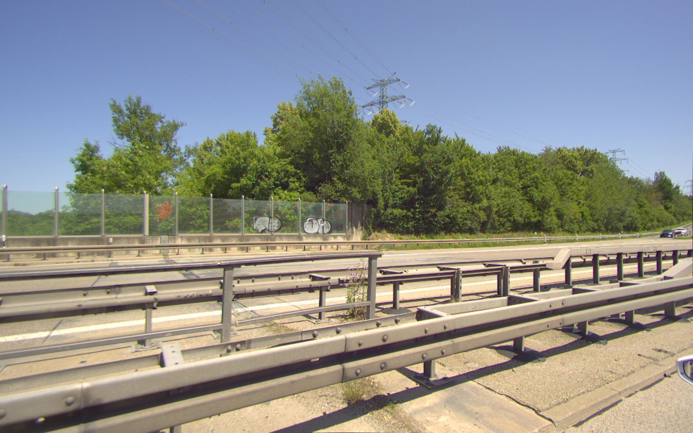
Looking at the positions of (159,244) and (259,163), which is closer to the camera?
(159,244)

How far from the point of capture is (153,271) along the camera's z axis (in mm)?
12027

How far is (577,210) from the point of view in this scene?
61.5 m

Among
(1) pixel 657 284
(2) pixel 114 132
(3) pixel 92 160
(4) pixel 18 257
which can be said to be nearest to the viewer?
(1) pixel 657 284

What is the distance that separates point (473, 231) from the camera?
41.3m

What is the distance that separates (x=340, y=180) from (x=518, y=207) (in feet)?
97.8

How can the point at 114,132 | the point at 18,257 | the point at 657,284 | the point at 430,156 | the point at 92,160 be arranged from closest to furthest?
the point at 657,284 → the point at 18,257 → the point at 92,160 → the point at 430,156 → the point at 114,132

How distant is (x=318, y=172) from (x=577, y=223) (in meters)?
54.1

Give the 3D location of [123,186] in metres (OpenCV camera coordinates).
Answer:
(-15.47, -2.15, 24.37)

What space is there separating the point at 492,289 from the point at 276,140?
25.1 meters

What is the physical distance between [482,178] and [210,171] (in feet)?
98.3

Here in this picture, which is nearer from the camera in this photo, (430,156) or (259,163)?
(259,163)

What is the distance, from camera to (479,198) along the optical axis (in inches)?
1656

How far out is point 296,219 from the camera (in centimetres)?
2565

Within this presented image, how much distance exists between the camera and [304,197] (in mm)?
28305

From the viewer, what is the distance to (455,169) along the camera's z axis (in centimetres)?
4071

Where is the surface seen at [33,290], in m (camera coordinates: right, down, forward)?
(-7.24, 1.58, 8.16)

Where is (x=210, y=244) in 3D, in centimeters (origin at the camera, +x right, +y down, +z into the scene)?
(-834, 147, 2134)

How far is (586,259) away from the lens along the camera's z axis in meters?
9.68

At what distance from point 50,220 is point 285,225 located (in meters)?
14.2

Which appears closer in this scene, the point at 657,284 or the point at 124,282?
the point at 657,284

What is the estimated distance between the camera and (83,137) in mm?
25894

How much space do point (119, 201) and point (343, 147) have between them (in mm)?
15918
